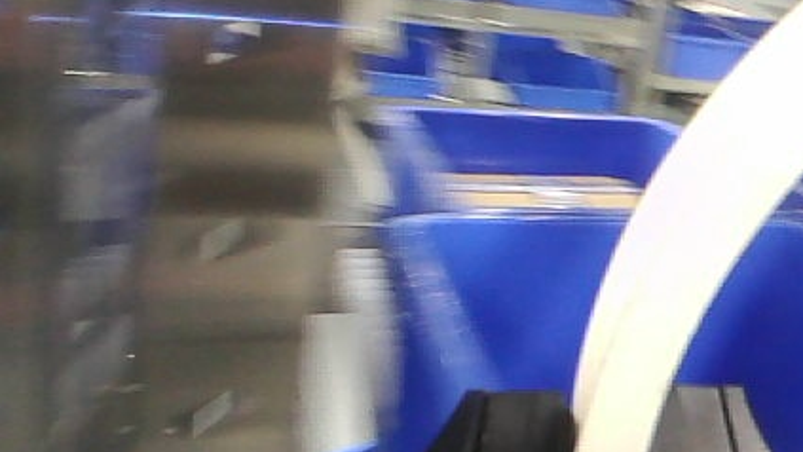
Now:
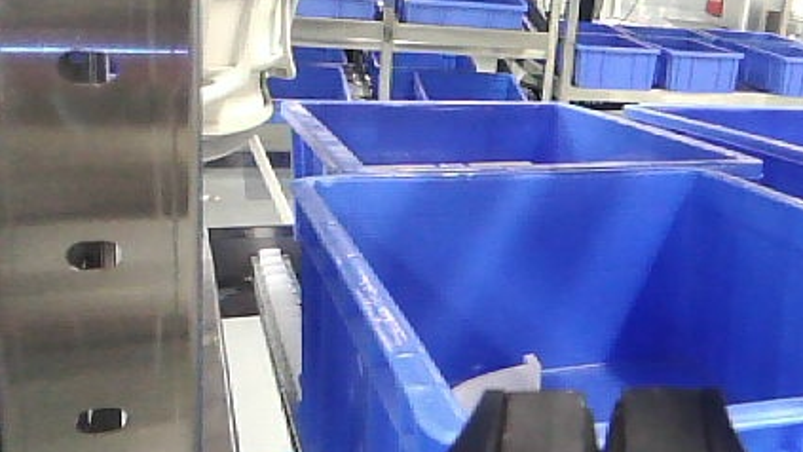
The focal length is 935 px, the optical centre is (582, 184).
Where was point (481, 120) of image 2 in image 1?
[573, 133]
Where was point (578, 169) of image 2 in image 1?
hidden
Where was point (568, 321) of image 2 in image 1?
hidden
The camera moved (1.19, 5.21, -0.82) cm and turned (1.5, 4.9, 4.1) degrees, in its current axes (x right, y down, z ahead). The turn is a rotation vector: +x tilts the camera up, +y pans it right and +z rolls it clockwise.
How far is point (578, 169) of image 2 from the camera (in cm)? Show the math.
Same point in image 1: hidden, so can't triangulate
Depth by eye ~ 71.5 cm
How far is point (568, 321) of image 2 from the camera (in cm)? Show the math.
Same point in image 1: hidden, so can't triangulate
Depth by eye ~ 72.7 cm
